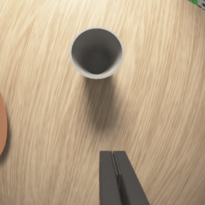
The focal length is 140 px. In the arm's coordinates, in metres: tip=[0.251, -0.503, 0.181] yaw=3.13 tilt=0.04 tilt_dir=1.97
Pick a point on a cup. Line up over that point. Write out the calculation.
Cup: at (96, 52)
Where the gripper would land: (101, 116)
Error right in the image ≈ -0.012 m
Error up in the image ≈ 0.124 m
Image right, in the arm's axes = (cos(yaw), sin(yaw)) = (cos(3.13), sin(3.13)) = (-1.000, 0.012)
Image up, in the arm's axes = (-sin(yaw), cos(yaw)) = (-0.012, -1.000)
Move = error right * image right + error up * image up = -0.012 * (-1.000, 0.012) + 0.124 * (-0.012, -1.000) = (0.011, -0.124) m
Target = tip + move = (0.251, -0.503) + (0.011, -0.124) = (0.262, -0.627) m
Length of the move = sqrt(0.011^2 + (-0.124)^2) = 0.124 m
Already lined up (within 0.02 m)? 0.124 >= 0.02, so no
